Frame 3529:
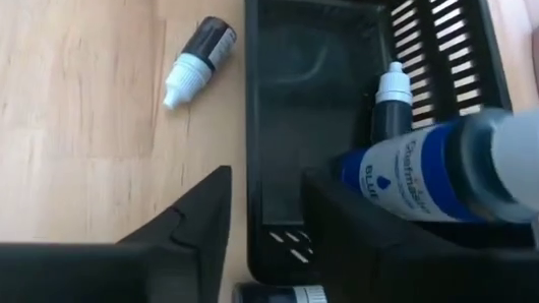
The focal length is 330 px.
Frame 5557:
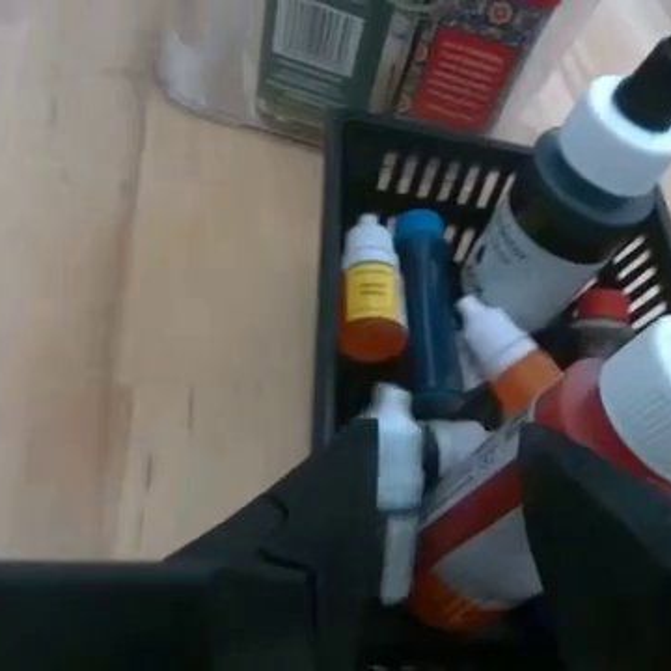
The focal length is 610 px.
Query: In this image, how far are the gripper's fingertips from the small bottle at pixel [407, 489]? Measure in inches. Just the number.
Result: 1
